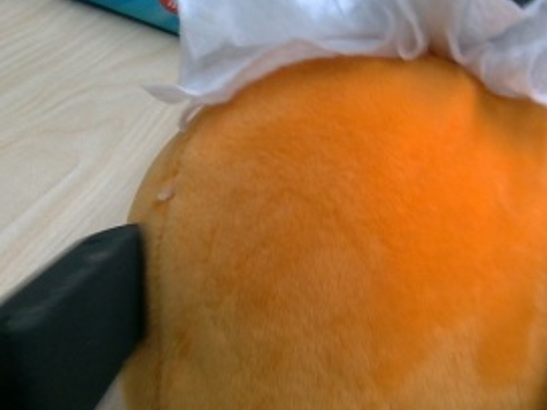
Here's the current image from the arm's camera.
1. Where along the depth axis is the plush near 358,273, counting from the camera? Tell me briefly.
Looks like 6.8 centimeters.
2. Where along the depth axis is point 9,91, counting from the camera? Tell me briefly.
Looks like 21.2 centimeters.
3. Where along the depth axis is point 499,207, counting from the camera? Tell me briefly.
Looks like 7.4 centimeters.
